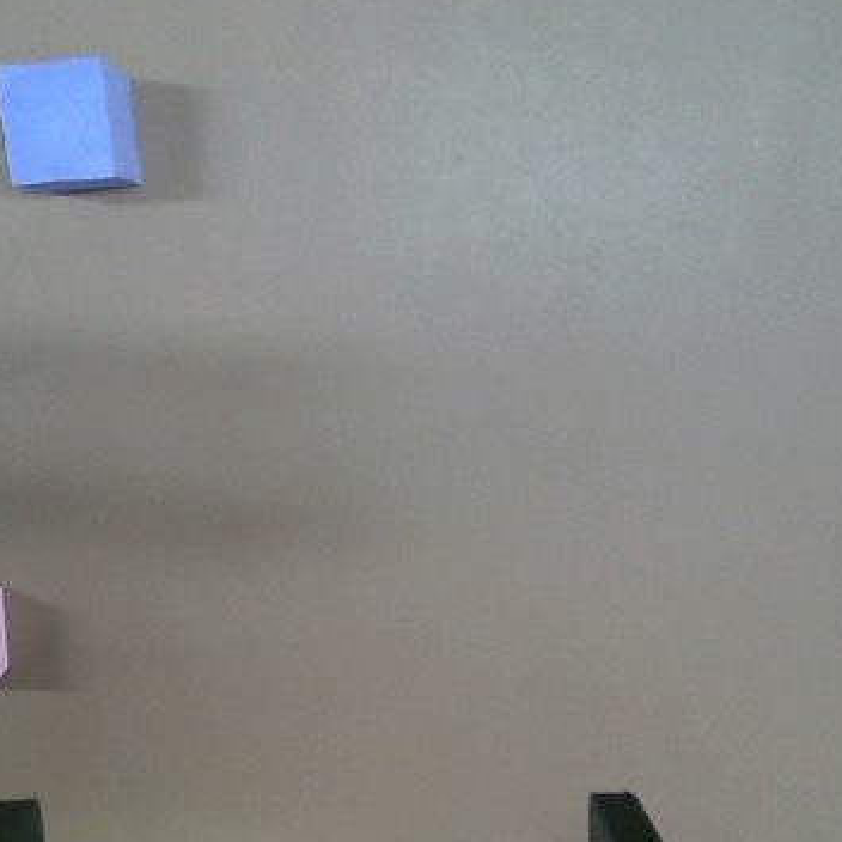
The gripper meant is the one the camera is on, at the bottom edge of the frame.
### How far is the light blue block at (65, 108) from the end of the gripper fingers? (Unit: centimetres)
44.0 cm

